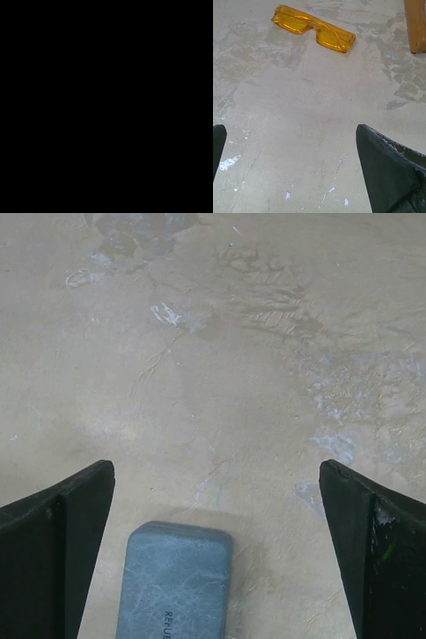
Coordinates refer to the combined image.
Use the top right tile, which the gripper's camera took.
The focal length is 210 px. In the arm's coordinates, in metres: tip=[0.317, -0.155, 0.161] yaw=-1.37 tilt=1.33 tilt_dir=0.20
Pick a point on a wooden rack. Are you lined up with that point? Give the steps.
Wooden rack: pixel (417, 9)
Going straight down, the gripper lands at: (293, 166)
Gap right in the image ≈ 0.203 m
Gap up in the image ≈ 0.240 m
Image right, in the arm's axes = (cos(yaw), sin(yaw)) = (cos(-1.37), sin(-1.37)) = (0.199, -0.980)
Image up, in the arm's axes = (-sin(yaw), cos(yaw)) = (0.980, 0.199)
Move = gap right × image right + gap up × image up = 0.203 × (0.199, -0.980) + 0.240 × (0.980, 0.199) = (0.276, -0.151) m
Target = tip + move = (0.317, -0.155) + (0.276, -0.151) = (0.593, -0.306) m
Length of the move = √(0.276² + (-0.151)²) = 0.315 m
Lined up (within 0.02 m)? 0.315 ≥ 0.02, so no
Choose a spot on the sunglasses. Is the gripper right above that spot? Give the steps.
Sunglasses: pixel (313, 28)
Going straight down, the gripper lands at: (293, 166)
Gap right in the image ≈ 0.032 m
Gap up in the image ≈ 0.230 m
Image right, in the arm's axes = (cos(yaw), sin(yaw)) = (cos(-1.37), sin(-1.37)) = (0.199, -0.980)
Image up, in the arm's axes = (-sin(yaw), cos(yaw)) = (0.980, 0.199)
Move = gap right × image right + gap up × image up = 0.032 × (0.199, -0.980) + 0.230 × (0.980, 0.199) = (0.232, 0.014) m
Target = tip + move = (0.317, -0.155) + (0.232, 0.014) = (0.549, -0.141) m
Length of the move = √(0.232² + 0.014²) = 0.232 m
Lined up (within 0.02 m)? 0.232 ≥ 0.02, so no
